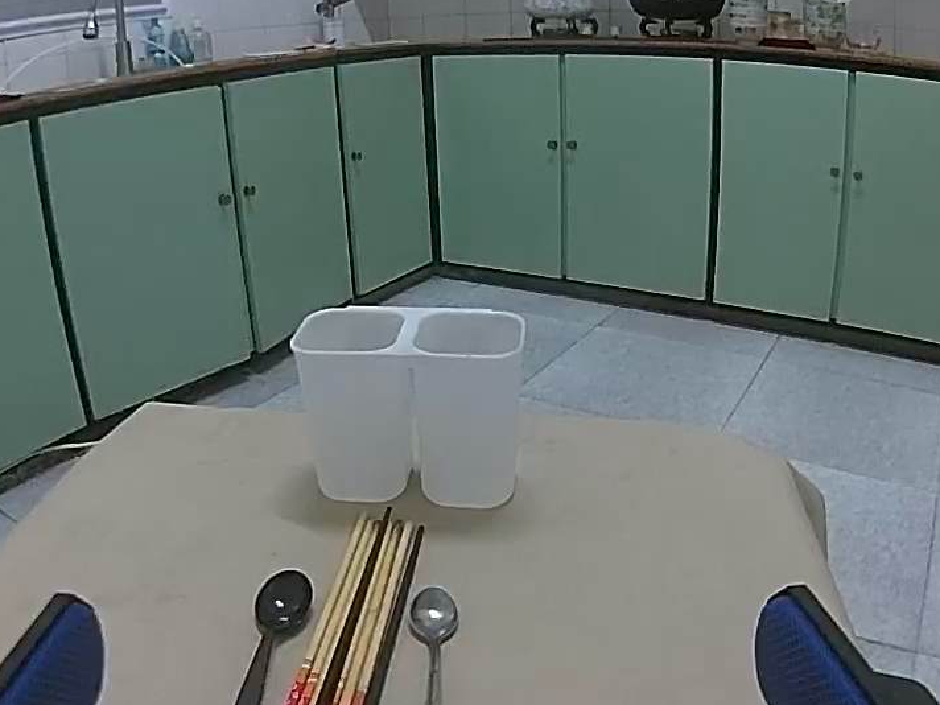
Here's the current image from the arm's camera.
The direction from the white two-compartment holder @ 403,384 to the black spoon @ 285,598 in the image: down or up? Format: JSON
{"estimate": "down"}
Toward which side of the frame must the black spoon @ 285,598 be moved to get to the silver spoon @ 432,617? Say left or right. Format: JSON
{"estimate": "right"}
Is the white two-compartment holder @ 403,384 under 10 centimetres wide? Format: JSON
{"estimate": false}
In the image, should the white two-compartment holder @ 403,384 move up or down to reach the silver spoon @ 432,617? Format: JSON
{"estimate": "down"}
